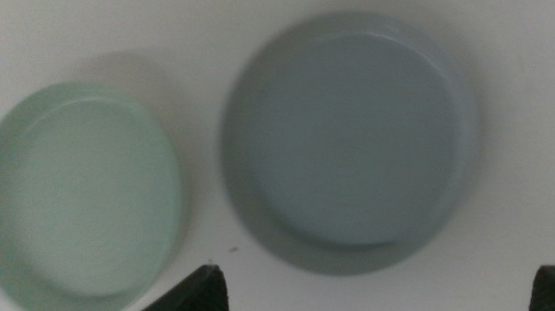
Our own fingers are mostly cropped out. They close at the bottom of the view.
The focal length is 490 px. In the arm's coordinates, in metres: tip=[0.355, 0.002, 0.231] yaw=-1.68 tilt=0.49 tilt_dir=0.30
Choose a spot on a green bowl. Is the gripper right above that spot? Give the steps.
Green bowl: pixel (88, 195)
Going straight down, the gripper lands at: (429, 255)
Gap right in the picture ≈ -0.271 m
Gap up in the picture ≈ 0.045 m
Picture right, in the arm's axes = (cos(yaw), sin(yaw)) = (cos(-1.68), sin(-1.68)) = (-0.109, -0.994)
Picture up, in the arm's axes = (-sin(yaw), cos(yaw)) = (0.994, -0.109)
Move = gap right × picture right + gap up × picture up = -0.271 × (-0.109, -0.994) + 0.045 × (0.994, -0.109) = (0.074, 0.264) m
Target = tip + move = (0.355, 0.002) + (0.074, 0.264) = (0.429, 0.266) m
Distance to move = √(0.074² + 0.264²) = 0.274 m
Lined up (within 0.02 m)? 0.274 ≥ 0.02, so no
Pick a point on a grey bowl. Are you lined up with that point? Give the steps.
Grey bowl: pixel (346, 141)
Going straight down, the gripper lands at: (429, 255)
Gap right in the picture ≈ -0.057 m
Gap up in the picture ≈ 0.080 m
Picture right, in the arm's axes = (cos(yaw), sin(yaw)) = (cos(-1.68), sin(-1.68)) = (-0.109, -0.994)
Picture up, in the arm's axes = (-sin(yaw), cos(yaw)) = (0.994, -0.109)
Move = gap right × picture right + gap up × picture up = -0.057 × (-0.109, -0.994) + 0.080 × (0.994, -0.109) = (0.086, 0.048) m
Target = tip + move = (0.355, 0.002) + (0.086, 0.048) = (0.441, 0.050) m
Distance to move = √(0.086² + 0.048²) = 0.098 m
Lined up (within 0.02 m)? 0.098 ≥ 0.02, so no
